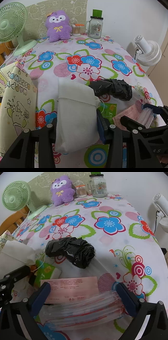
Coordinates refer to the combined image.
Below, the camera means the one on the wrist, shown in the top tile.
Question: Check whether the distance from the camera to the flowered tablecloth seen at (92, 62) exceeds 20 inches. Yes or no?
Answer: no

Question: Please report the distance between the lens and the spot at pixel (131, 117).
Answer: 5.3 inches

Question: Would you say the spot at pixel (17, 70) or the spot at pixel (57, 120) is farther from the camera?
Answer: the spot at pixel (17, 70)

Question: Depth estimate for the white drawstring pouch seen at (76, 116), please.
Answer: 3.3 inches

Question: The spot at pixel (106, 49) or the spot at pixel (129, 132): which one is nearer the camera?
Answer: the spot at pixel (129, 132)

